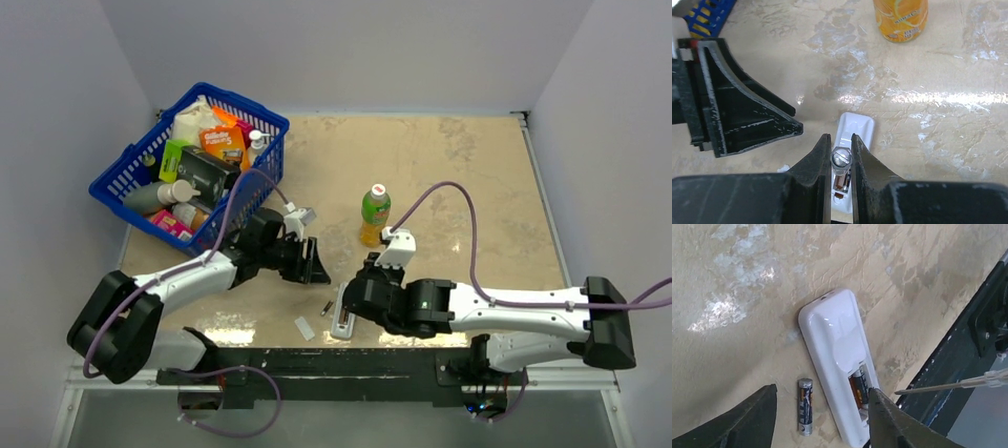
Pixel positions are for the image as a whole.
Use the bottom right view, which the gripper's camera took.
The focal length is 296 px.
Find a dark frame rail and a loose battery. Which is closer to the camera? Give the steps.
Dark frame rail: pixel (962, 353), depth: about 37.9 cm
Loose battery: pixel (804, 405), depth: about 21.3 cm
Depths: 21.3 < 37.9
Answer: loose battery
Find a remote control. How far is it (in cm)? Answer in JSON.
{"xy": [833, 353], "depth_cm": 20.8}
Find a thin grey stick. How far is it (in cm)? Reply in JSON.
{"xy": [969, 381], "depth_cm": 17.9}
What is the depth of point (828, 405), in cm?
24.0
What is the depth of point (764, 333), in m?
0.191
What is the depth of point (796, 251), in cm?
19.7
